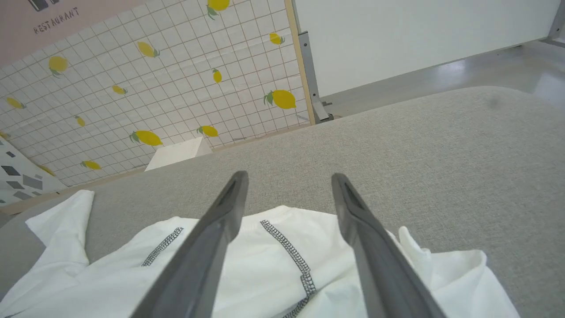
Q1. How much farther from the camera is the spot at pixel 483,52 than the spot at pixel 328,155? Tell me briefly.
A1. By about 636 mm.

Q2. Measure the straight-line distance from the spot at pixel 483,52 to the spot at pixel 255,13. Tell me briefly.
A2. 1017 mm

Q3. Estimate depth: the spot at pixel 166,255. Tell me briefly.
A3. The camera is 221 mm from the spot at pixel 166,255.

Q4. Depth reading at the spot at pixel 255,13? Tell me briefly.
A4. It's about 651 mm away.

